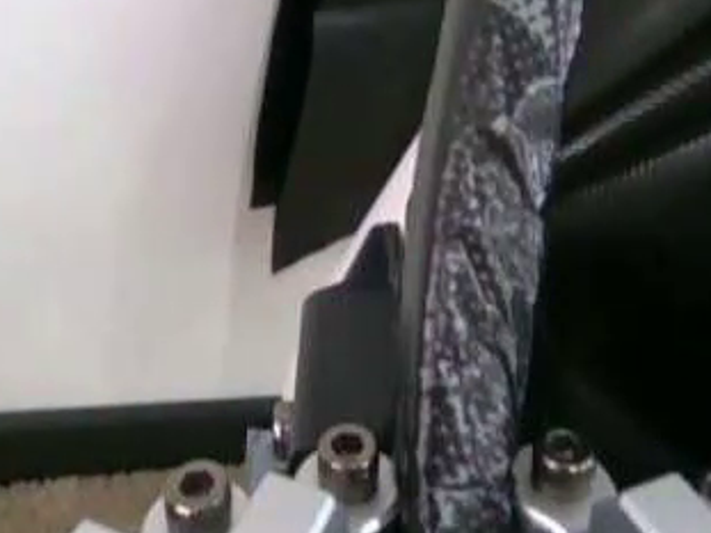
pixel (28, 426) camera distance: 46.8 centimeters
viewer distance to pixel (323, 28): 33.2 centimeters
camera-to-pixel (236, 184) distance: 42.7 centimeters
depth reading for pixel (10, 479): 48.4 centimeters
pixel (510, 300) camera distance: 8.7 centimeters
pixel (216, 133) vs pixel (67, 30) nearer: pixel (67, 30)
